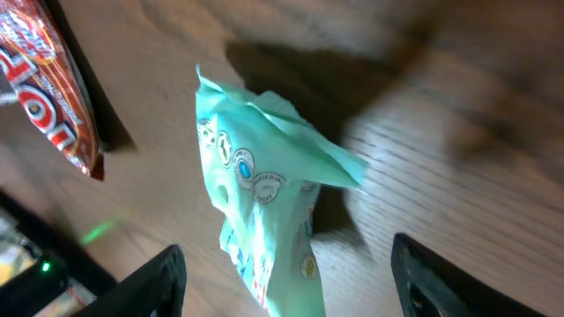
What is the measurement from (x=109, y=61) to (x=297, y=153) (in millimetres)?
152

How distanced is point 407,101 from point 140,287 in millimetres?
102

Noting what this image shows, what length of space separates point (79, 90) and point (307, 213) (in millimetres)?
175

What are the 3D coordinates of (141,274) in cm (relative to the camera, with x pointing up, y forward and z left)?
(-3.0, 7.2, 3.5)

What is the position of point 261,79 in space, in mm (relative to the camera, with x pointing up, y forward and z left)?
(35, 130, 8)

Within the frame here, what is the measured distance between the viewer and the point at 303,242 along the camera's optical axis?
4.66 inches

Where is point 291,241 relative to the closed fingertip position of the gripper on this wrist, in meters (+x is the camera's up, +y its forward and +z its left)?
(0.003, 0.013, -0.005)

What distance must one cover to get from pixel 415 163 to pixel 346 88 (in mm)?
40

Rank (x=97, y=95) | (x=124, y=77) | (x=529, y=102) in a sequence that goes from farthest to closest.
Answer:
(x=97, y=95) > (x=124, y=77) > (x=529, y=102)

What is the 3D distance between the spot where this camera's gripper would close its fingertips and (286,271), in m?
0.019

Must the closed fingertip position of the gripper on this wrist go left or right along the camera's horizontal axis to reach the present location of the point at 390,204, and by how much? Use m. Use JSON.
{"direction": "right", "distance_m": 0.050}

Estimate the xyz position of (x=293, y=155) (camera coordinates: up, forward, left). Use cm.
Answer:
(0.1, 9.3, -0.5)

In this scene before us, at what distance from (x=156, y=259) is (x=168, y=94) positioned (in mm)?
111

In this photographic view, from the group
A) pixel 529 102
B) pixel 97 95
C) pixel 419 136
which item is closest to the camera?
pixel 529 102

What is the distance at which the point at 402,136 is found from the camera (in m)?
0.111

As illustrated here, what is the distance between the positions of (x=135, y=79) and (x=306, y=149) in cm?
13.4

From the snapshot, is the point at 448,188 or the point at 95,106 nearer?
the point at 448,188

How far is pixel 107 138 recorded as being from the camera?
225mm

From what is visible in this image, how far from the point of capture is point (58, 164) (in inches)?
11.91

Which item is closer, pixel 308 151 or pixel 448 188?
pixel 308 151

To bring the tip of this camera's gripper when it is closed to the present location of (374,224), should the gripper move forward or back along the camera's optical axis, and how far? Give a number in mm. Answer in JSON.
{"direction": "forward", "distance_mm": 43}

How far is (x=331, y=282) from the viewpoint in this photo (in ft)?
0.569

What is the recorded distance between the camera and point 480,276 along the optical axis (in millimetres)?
123

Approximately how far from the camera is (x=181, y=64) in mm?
149

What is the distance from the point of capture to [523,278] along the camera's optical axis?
0.114 m

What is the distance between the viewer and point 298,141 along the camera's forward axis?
0.094m

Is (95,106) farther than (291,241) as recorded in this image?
Yes
